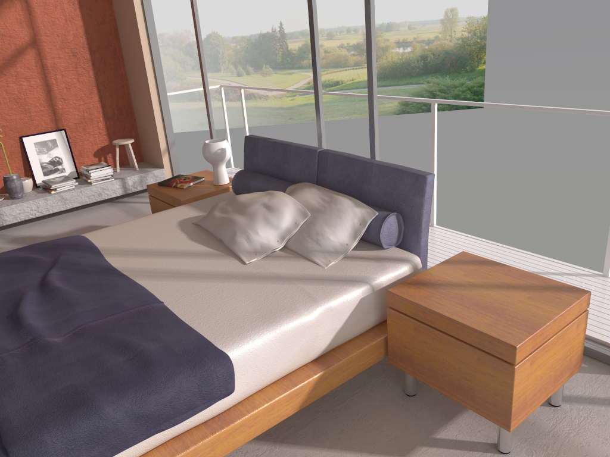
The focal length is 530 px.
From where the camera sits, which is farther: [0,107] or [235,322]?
[0,107]

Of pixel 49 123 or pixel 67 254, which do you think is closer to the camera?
pixel 67 254

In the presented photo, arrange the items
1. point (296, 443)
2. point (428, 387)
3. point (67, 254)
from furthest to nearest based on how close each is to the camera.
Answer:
point (67, 254) > point (428, 387) > point (296, 443)

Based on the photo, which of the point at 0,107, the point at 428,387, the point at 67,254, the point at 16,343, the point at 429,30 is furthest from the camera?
the point at 429,30

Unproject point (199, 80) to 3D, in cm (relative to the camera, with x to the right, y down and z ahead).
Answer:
(-439, -621, 2207)

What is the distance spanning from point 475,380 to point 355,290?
0.62 metres

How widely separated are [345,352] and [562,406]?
100 cm

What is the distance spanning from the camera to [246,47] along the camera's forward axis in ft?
70.8

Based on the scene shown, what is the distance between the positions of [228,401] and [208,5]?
21548 millimetres

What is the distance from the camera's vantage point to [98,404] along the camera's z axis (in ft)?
5.59

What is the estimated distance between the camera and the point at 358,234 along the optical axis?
106 inches

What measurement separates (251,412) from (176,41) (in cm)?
2178

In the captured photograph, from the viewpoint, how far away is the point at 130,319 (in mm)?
2231

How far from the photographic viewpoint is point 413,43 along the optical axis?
845 inches

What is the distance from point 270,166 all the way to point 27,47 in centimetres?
343

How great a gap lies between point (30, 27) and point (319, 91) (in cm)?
350

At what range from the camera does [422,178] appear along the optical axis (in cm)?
265

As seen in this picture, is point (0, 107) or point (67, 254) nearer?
point (67, 254)

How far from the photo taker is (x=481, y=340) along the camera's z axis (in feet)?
6.53

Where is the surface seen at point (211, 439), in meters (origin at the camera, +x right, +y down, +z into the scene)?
(-0.34, 0.78, 1.95)

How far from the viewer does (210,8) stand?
21.1 m

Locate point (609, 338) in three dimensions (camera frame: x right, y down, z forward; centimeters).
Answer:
(155, 56, 269)

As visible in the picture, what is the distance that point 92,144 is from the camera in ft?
19.7
